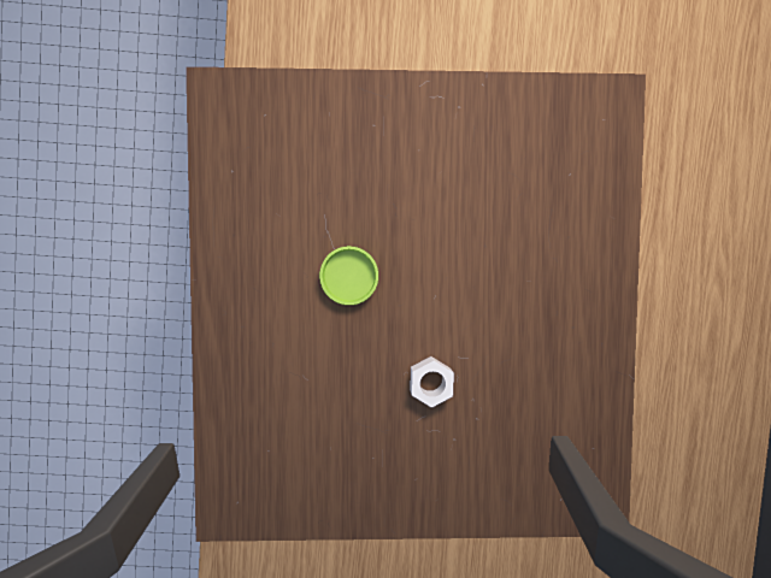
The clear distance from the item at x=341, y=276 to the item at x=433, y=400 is 80 mm.
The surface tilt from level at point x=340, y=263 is 0 degrees.
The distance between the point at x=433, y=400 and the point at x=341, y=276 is 146 mm.
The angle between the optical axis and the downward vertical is 4 degrees.
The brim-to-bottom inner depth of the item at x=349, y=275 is 11 mm.
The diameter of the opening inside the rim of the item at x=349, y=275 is 50 mm.
